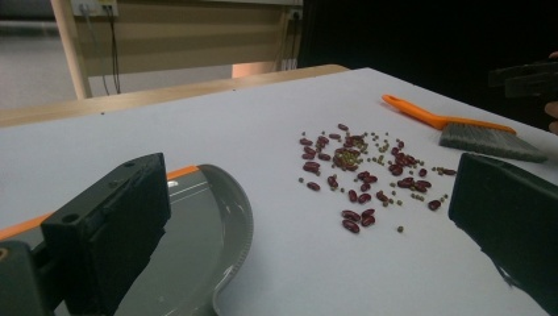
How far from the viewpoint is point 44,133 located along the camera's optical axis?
31.0 centimetres

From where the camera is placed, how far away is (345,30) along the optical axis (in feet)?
4.108

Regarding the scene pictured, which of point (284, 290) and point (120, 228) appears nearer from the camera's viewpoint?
point (120, 228)

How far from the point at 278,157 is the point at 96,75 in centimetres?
141.7

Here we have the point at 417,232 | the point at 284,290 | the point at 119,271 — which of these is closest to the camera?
the point at 119,271

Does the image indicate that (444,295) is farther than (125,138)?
No

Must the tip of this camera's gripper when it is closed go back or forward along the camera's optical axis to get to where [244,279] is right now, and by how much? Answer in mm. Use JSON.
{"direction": "forward", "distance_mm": 83}

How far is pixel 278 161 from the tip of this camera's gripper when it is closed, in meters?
0.209

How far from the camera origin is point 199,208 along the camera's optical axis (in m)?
0.240

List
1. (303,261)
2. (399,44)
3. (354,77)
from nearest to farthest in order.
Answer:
(303,261) < (354,77) < (399,44)

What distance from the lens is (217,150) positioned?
1.063 feet

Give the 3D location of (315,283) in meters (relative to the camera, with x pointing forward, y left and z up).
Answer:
(0.198, -0.025, -0.087)

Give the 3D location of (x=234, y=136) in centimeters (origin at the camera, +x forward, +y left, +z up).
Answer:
(35.6, 5.5, 2.7)

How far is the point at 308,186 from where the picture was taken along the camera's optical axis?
289 millimetres

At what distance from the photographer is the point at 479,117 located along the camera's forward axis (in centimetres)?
52.0

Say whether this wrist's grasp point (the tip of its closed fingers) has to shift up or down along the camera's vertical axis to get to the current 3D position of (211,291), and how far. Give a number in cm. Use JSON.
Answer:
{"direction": "down", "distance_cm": 7.9}

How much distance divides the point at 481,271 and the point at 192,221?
0.232 m

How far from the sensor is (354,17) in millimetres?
1193

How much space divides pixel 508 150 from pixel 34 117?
62.3 cm

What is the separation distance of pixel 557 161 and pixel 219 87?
0.542 meters

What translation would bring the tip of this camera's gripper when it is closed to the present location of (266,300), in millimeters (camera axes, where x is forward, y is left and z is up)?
(72, 18, -90)

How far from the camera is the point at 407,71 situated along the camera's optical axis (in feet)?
3.259

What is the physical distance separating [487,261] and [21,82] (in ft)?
8.990

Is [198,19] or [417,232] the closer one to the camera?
[417,232]

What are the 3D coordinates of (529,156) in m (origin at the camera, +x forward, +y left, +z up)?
(0.389, -0.345, 0.003)

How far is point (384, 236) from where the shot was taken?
24.4cm

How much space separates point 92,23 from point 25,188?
1.332 m
